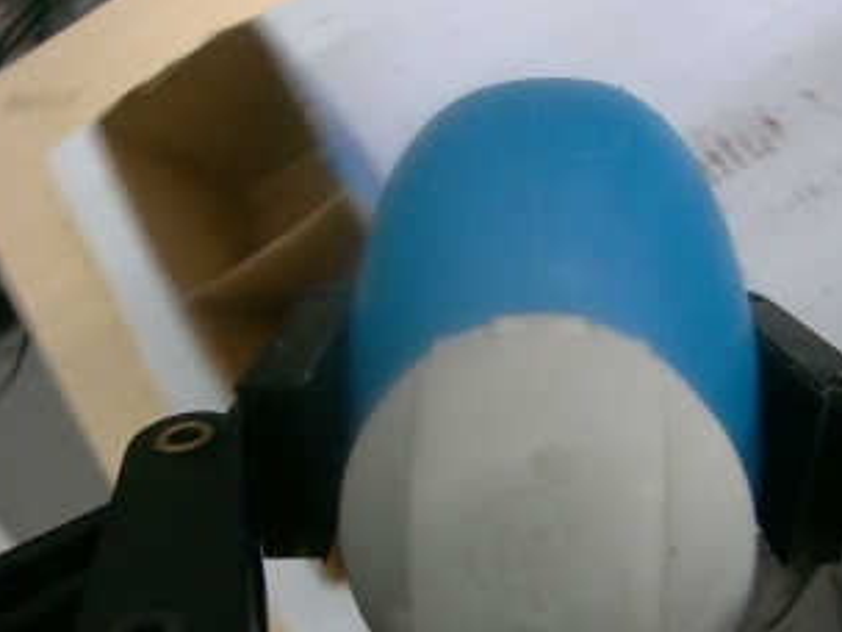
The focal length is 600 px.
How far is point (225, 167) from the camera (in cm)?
39.8
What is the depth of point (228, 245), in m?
0.37
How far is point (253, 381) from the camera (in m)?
0.07
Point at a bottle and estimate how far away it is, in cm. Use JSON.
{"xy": [555, 234], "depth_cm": 7.3}
